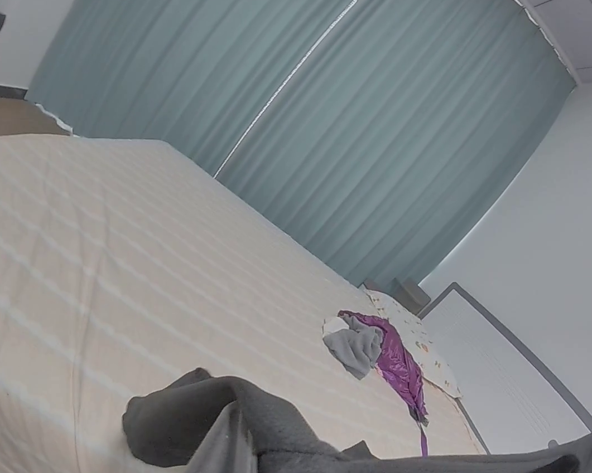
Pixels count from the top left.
Query: Given the spot at pixel (180,10) and the spot at pixel (446,116), return the one farther from the camera. Reply in plain English.
Result: The spot at pixel (446,116) lies farther out.
Query: The spot at pixel (367,124) is how far from the camera? Reply in plain English.
Result: It's about 180 cm away.
Query: For my depth test, please say which of the spot at pixel (375,276) and the spot at pixel (413,38) is the farther object. Reply in plain English.
Result: The spot at pixel (375,276) sits farther back.
Query: Between the spot at pixel (458,344) and the spot at pixel (222,362), which is nearer the lens? Reply in plain English.
Result: The spot at pixel (222,362) is nearer the lens.
Query: How far is the spot at pixel (180,10) to the spot at pixel (413,38)? Reply in plain English.
Result: They're about 150 cm apart.
Query: In the actual world, the spot at pixel (458,344) is how far from the spot at pixel (222,362)? Reply in plain English.
Result: Estimated: 152 cm.
